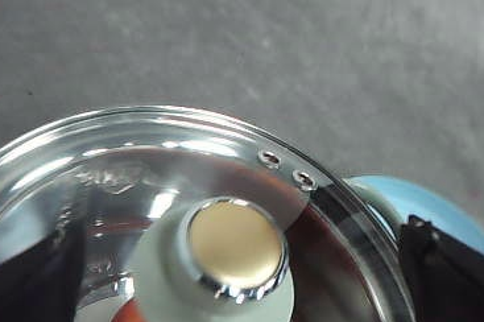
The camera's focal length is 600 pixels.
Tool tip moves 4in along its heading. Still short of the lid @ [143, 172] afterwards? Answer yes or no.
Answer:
yes
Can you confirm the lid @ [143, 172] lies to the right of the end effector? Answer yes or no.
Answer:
no
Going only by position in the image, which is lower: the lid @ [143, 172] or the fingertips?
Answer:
the fingertips
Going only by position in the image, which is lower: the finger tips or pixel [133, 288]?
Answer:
pixel [133, 288]
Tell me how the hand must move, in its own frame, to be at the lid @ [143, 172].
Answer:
2.4in to the left, then 3.2in down, then 8.0in forward
